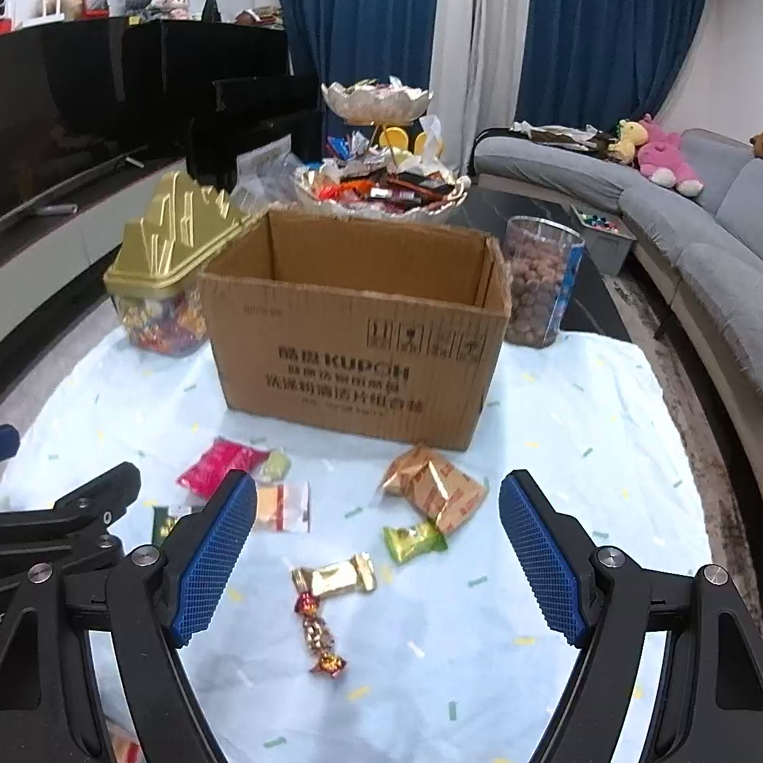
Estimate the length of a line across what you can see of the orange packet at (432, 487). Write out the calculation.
True span ≈ 4.7 cm
Edge pixels: (416, 510), (451, 462)
Span in the image = sqrt((451 - 416)^2 + (510 - 462)^2) = 59 px
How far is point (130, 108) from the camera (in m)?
1.363
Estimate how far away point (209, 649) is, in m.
0.209
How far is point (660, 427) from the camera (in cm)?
38.2
